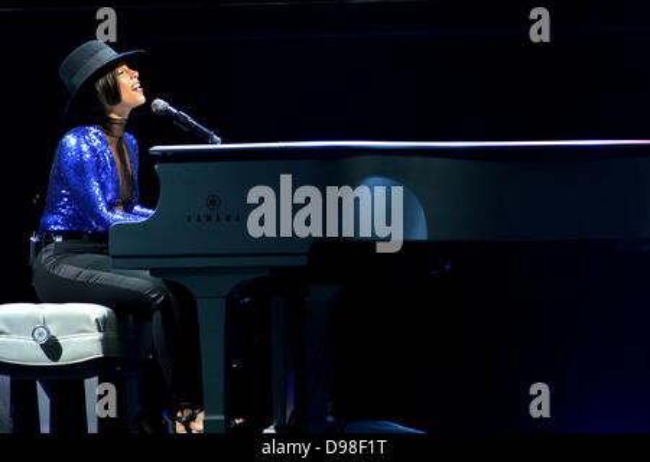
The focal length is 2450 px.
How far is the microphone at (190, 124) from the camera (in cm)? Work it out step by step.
Edge pixels: (151, 102), (221, 142)
Actual span parallel to the image plane ≈ 21.6 cm
Span in pixels = sqrt((221 - 151)^2 + (142 - 102)^2) = 81 px
Depth = focal length * actual span / span in pixels = 2450 * 21.6 / 81 = 653.3 cm
